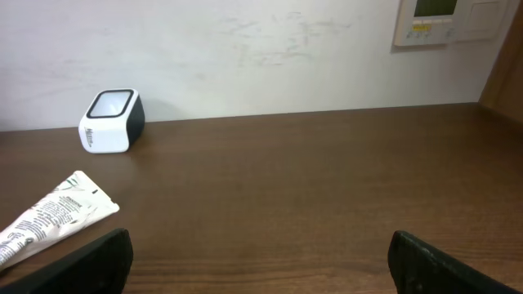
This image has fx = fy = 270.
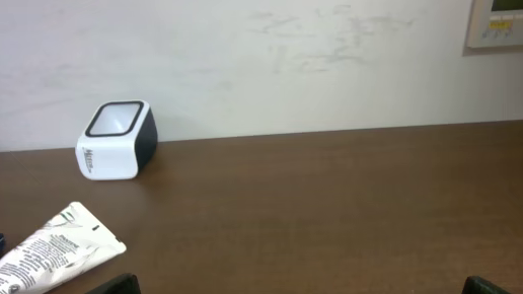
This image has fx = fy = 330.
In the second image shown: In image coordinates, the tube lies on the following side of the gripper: left.
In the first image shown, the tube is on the left.
